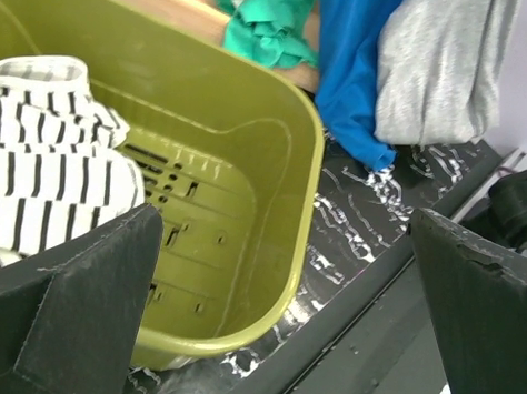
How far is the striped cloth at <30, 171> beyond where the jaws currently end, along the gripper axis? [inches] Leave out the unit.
5.1
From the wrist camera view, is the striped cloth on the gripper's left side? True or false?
true
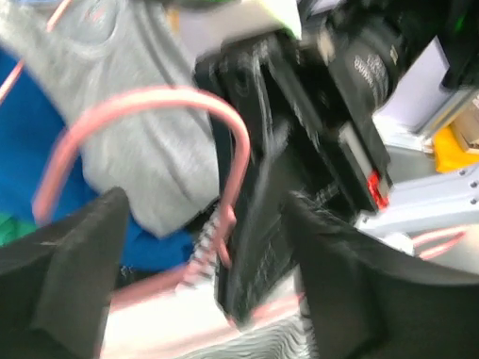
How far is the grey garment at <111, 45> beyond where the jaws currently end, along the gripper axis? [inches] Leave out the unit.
10.3
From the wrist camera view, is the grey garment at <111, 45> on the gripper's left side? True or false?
true
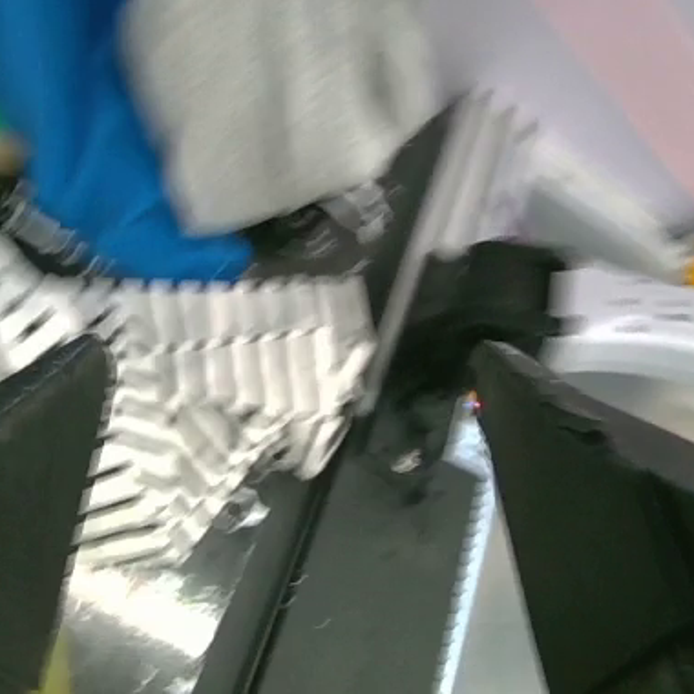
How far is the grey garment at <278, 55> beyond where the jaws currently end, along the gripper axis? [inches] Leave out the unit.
12.6
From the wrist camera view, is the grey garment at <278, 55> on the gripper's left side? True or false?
true
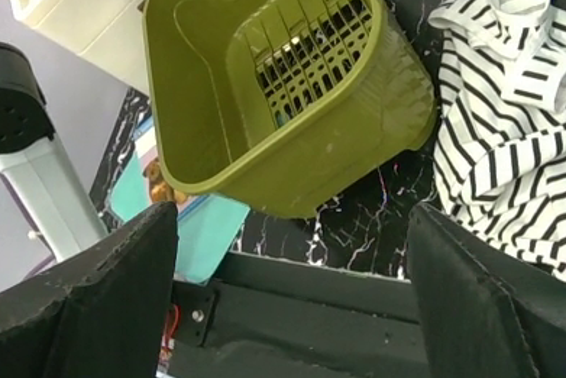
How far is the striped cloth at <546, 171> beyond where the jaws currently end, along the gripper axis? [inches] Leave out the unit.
8.2
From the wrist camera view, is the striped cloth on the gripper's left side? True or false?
false
